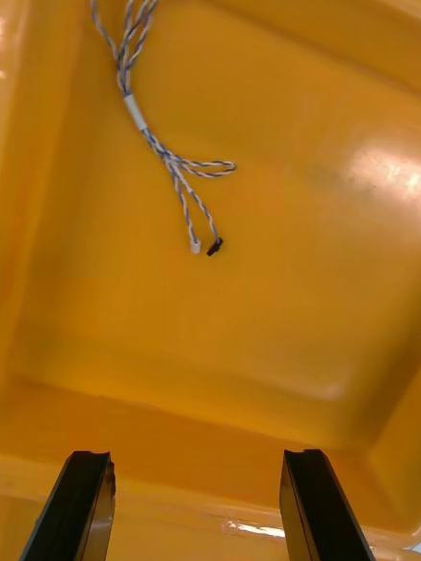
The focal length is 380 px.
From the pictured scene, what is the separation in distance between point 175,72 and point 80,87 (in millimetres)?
55

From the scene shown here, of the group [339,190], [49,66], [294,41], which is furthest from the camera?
[339,190]

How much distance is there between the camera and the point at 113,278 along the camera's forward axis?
25.4 centimetres

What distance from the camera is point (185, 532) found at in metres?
0.343

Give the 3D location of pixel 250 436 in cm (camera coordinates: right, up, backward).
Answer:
(3.3, -12.6, -30.8)

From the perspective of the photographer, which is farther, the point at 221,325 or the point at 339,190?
the point at 221,325

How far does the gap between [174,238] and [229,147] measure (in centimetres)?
6.6

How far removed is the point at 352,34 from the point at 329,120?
0.045 meters

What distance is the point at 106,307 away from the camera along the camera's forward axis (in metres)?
0.260

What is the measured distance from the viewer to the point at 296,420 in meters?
0.312

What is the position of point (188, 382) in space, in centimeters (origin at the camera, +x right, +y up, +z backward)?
(-1.7, -7.7, -28.8)

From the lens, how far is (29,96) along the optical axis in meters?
0.176

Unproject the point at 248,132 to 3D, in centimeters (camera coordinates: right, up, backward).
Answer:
(2.3, 9.0, -23.1)

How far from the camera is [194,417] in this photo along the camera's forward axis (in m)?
0.300

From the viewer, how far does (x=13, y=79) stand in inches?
6.23

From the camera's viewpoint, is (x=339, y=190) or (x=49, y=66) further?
(x=339, y=190)

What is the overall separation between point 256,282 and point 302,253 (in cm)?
3.7

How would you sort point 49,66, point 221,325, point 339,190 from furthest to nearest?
point 221,325
point 339,190
point 49,66

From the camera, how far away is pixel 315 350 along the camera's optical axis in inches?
11.41

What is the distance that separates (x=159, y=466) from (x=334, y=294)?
6.64 inches

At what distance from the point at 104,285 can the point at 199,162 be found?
10.2cm

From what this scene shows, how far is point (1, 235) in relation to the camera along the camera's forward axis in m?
0.191
